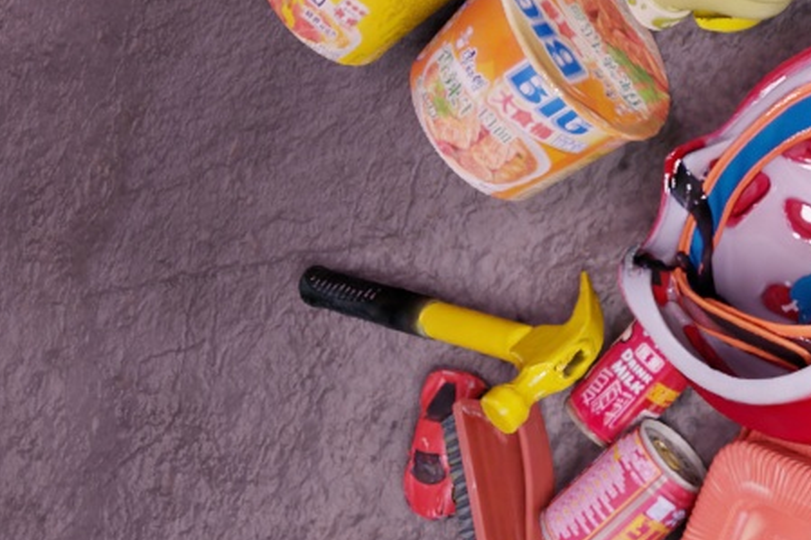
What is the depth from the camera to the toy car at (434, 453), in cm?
115.9
